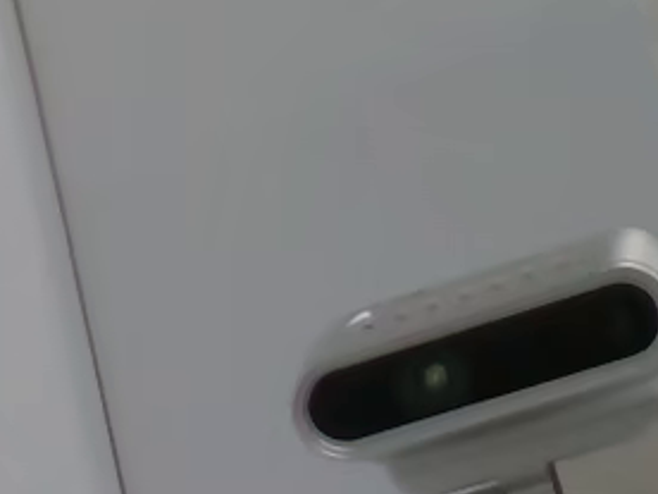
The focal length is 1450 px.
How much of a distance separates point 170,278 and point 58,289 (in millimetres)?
69

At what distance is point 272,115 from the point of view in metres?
0.917

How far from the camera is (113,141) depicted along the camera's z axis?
961mm

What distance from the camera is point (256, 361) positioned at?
0.881 metres

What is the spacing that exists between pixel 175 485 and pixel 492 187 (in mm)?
260

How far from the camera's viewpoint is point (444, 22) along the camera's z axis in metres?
0.886

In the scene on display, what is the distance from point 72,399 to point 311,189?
0.189 m

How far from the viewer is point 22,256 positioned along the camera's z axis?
900mm

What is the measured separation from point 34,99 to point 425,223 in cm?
29.9

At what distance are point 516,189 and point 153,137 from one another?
0.813ft

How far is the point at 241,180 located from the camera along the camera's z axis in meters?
0.915

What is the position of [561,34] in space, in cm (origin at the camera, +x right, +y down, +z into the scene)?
(13.8, -12.7, 85.4)

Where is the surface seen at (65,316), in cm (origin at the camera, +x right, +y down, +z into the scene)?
(-16.1, 4.3, 92.1)

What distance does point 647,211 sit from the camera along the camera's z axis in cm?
81.0

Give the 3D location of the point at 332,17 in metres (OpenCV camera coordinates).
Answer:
(0.002, -0.144, 0.916)

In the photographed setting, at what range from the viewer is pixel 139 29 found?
3.191ft

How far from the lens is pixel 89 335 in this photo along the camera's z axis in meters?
0.937
